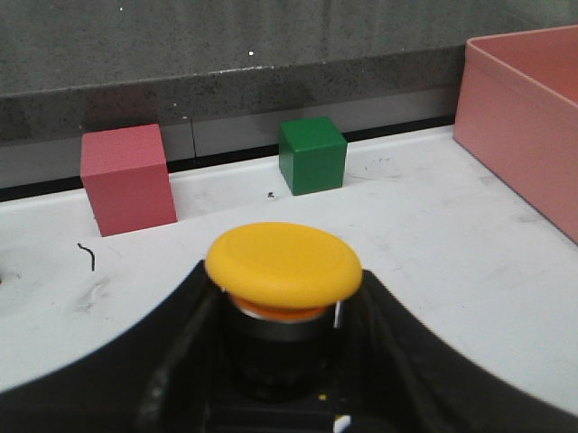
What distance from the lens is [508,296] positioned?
1.039 feet

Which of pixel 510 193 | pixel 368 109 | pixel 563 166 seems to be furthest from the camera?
pixel 368 109

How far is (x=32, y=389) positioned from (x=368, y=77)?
1.320 ft

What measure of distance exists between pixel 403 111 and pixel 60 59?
332mm

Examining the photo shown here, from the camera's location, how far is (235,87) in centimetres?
38.8

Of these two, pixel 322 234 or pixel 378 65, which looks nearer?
pixel 322 234

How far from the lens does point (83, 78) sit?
0.361 metres

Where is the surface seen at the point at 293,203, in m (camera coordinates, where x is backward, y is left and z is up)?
(-0.391, -0.004, -0.006)

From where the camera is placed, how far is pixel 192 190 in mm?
402

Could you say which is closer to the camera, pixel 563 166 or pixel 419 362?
pixel 419 362

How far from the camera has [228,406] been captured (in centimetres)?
10.0

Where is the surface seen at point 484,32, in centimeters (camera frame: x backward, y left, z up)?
(-46.0, -20.1, 16.9)

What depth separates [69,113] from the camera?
1.182 feet

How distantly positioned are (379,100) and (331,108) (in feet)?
0.167

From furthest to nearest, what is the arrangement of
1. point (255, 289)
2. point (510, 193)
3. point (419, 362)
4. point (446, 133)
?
1. point (446, 133)
2. point (510, 193)
3. point (255, 289)
4. point (419, 362)

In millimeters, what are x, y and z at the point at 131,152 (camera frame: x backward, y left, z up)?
(-342, 122, 34)

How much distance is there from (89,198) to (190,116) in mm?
114

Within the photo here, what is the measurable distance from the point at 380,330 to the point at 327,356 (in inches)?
0.89

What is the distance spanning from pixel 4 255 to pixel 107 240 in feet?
0.242

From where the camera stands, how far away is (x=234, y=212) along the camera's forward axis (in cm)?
38.1

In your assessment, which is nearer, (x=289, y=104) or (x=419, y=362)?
(x=419, y=362)

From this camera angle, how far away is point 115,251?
1.127 ft

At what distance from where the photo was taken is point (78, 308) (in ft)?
0.993
